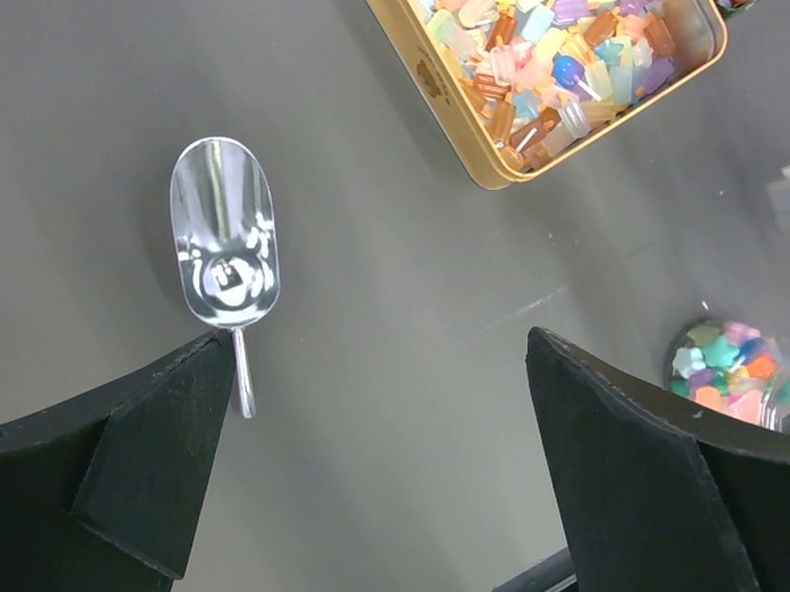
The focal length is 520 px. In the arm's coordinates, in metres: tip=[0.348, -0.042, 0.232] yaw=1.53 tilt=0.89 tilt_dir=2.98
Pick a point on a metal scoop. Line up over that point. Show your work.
Metal scoop: at (223, 212)
Going straight down, the gripper lands at: (338, 307)
Offset right in the image ≈ -0.069 m
Offset up in the image ≈ 0.058 m
Image right, in the arm's axes = (cos(yaw), sin(yaw)) = (cos(1.53), sin(1.53)) = (0.041, 0.999)
Image up, in the arm's axes = (-sin(yaw), cos(yaw)) = (-0.999, 0.041)
Move = offset right * image right + offset up * image up = -0.069 * (0.041, 0.999) + 0.058 * (-0.999, 0.041) = (-0.061, -0.067) m
Target = tip + move = (0.348, -0.042) + (-0.061, -0.067) = (0.287, -0.109) m
Length of the move = sqrt((-0.061)^2 + (-0.067)^2) = 0.091 m
Lined up already (within 0.02 m)? 0.091 >= 0.02, so no
